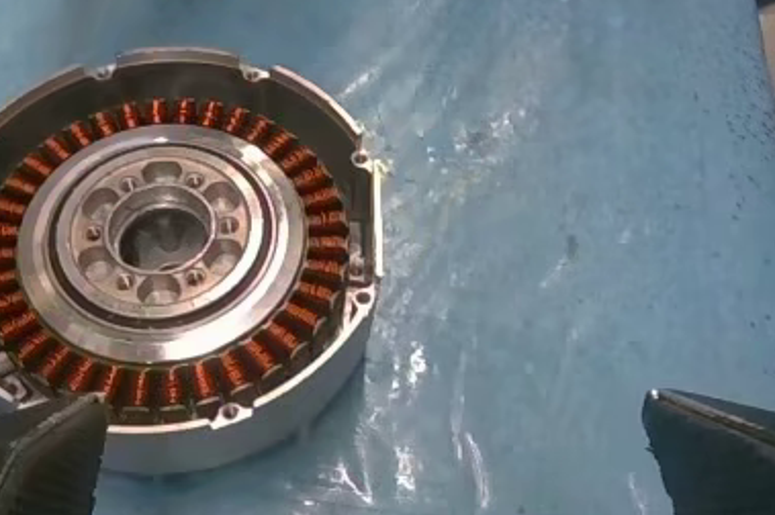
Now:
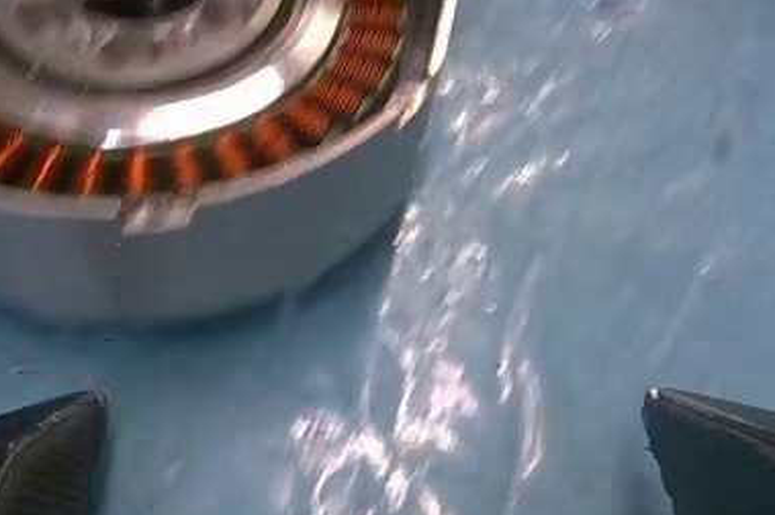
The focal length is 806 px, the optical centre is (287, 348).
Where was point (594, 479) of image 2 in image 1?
[526, 504]
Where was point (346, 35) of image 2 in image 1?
[310, 243]
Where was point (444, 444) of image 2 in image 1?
[427, 502]
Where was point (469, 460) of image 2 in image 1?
[445, 510]
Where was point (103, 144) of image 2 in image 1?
[172, 356]
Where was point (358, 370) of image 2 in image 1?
[359, 460]
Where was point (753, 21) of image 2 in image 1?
[579, 137]
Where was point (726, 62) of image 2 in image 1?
[565, 175]
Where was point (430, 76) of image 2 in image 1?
[375, 273]
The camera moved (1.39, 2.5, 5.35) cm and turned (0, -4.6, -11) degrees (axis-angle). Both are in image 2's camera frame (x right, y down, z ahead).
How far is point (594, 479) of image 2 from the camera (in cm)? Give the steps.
Match in image 1: (526, 504)
Lens distortion: small
With the camera's turn undone = (526, 504) rotated by (0, 4.6, 11) degrees = (562, 558)
Parallax in y = 558 - 479 = 79 px
Pixels from centre = 558 - 348 = 210 px
Depth = (focal length * move down - pixels from centre * move ahead) / parallax = (806 * 2.5 - 210 * 5.35) / 79 = (2015 - 1123.5) / 79 = 891.5 / 79 = 11.3 cm
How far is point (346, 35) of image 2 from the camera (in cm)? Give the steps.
Match in image 1: (310, 243)
Lens distortion: small
With the camera's turn undone = (310, 243) rotated by (0, 4.6, 11) degrees = (394, 255)
Parallax in y = 255 - 35 = 220 px
Pixels from centre = 255 - 348 = -93 px
Depth = (focal length * move down - pixels from centre * move ahead) / parallax = (806 * 2.5 - (-93) * 5.35) / 220 = (2015 - (-497.55)) / 220 = 2512.55 / 220 = 11.4 cm
